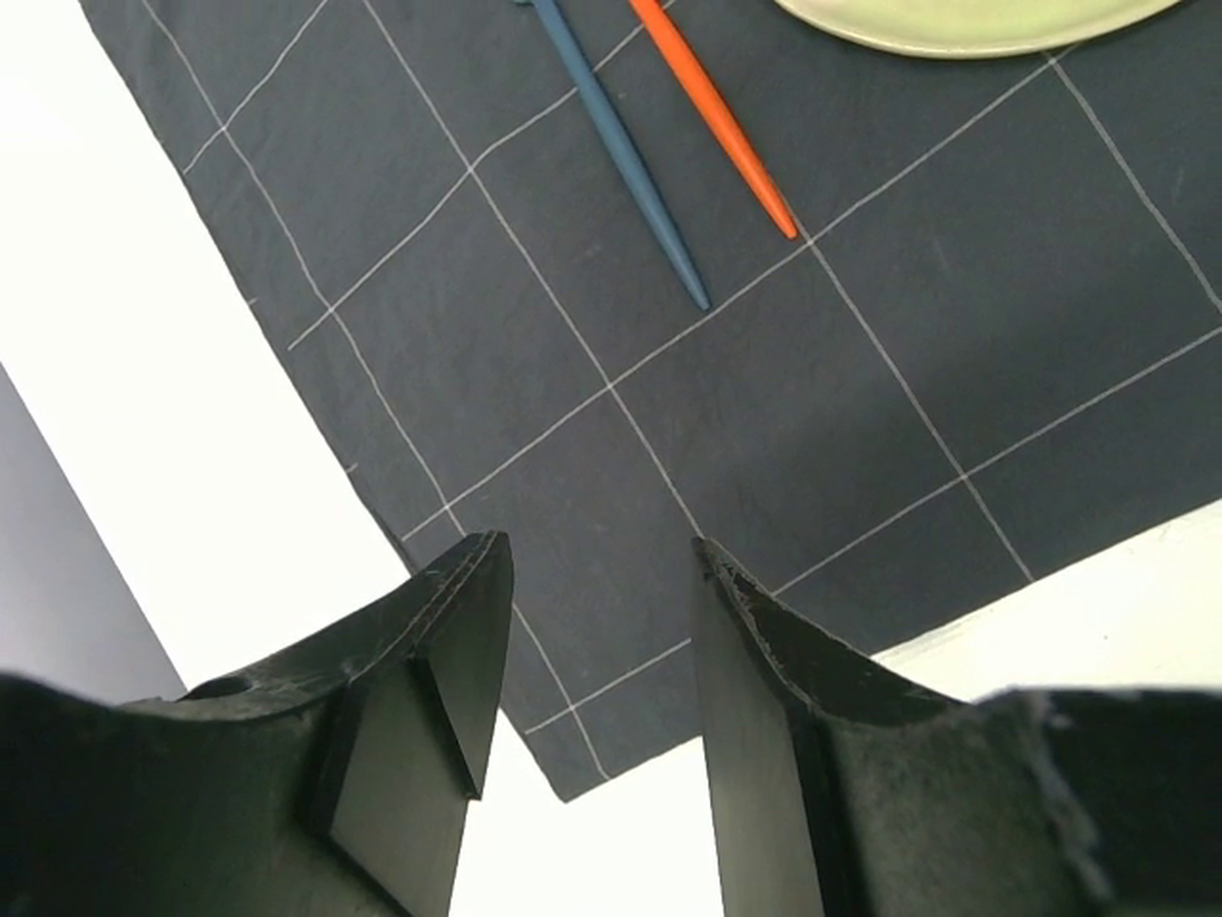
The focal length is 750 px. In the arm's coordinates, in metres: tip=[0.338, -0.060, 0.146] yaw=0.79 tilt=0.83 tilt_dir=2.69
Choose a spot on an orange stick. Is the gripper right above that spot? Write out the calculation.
Orange stick: at (680, 58)
Spot straight below the gripper: (728, 472)
Offset right in the picture: about -0.018 m
Offset up in the picture: about 0.144 m
Picture right, in the arm's axes = (cos(yaw), sin(yaw)) = (cos(0.79), sin(0.79)) = (0.704, 0.710)
Picture up, in the arm's axes = (-sin(yaw), cos(yaw)) = (-0.710, 0.704)
Move = offset right * picture right + offset up * picture up = -0.018 * (0.704, 0.710) + 0.144 * (-0.710, 0.704) = (-0.115, 0.089) m
New position = tip + move = (0.338, -0.060) + (-0.115, 0.089) = (0.223, 0.029) m
Distance to move = sqrt((-0.115)^2 + 0.089^2) = 0.145 m
Lined up (within 0.02 m)? 0.145 >= 0.02, so no
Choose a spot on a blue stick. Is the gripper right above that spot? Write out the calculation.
Blue stick: at (613, 132)
Spot straight below the gripper: (728, 472)
Offset right in the picture: about -0.043 m
Offset up in the picture: about 0.120 m
Picture right, in the arm's axes = (cos(yaw), sin(yaw)) = (cos(0.79), sin(0.79)) = (0.704, 0.710)
Picture up, in the arm's axes = (-sin(yaw), cos(yaw)) = (-0.710, 0.704)
Move = offset right * picture right + offset up * picture up = -0.043 * (0.704, 0.710) + 0.120 * (-0.710, 0.704) = (-0.115, 0.054) m
New position = tip + move = (0.338, -0.060) + (-0.115, 0.054) = (0.223, -0.006) m
Distance to move = sqrt((-0.115)^2 + 0.054^2) = 0.127 m
Lined up (within 0.02 m)? 0.127 >= 0.02, so no
